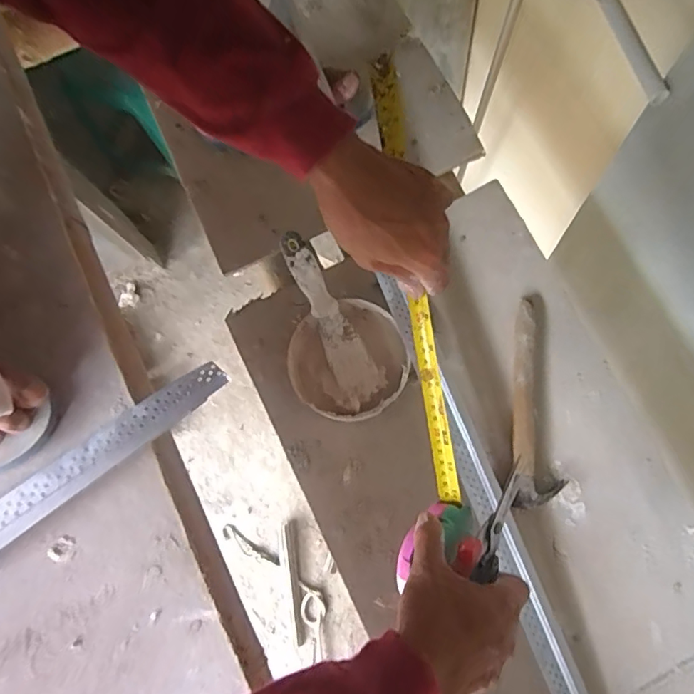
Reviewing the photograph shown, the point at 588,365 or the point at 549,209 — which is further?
the point at 549,209

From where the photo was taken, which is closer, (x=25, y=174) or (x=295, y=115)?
(x=295, y=115)

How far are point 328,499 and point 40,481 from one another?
0.286 metres

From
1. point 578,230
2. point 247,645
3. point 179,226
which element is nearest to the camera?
point 247,645

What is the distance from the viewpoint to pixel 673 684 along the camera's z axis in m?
0.503

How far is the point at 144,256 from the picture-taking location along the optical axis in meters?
2.187

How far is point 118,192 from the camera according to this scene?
2296 millimetres

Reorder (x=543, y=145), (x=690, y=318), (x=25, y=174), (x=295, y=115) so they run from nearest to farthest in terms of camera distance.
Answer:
(x=295, y=115)
(x=25, y=174)
(x=690, y=318)
(x=543, y=145)

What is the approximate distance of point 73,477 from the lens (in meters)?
0.432

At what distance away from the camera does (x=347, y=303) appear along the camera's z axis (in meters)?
0.635

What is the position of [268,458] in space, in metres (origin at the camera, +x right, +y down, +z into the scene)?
(-0.300, 0.444, 1.995)

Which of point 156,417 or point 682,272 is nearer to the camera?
point 156,417

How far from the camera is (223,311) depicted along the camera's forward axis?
7.169 ft

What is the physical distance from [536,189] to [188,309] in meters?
1.510

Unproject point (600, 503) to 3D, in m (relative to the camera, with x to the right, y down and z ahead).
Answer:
(0.308, 0.190, 0.558)

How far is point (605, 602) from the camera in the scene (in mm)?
532

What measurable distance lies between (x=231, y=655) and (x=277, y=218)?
525mm

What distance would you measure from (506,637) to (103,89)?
2.221 metres

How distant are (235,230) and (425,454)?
1.293 ft

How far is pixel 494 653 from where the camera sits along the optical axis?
11.99 inches

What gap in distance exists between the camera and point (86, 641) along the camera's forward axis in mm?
401

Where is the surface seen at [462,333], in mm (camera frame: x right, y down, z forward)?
(152, -18, 625)

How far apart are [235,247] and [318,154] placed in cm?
40.2
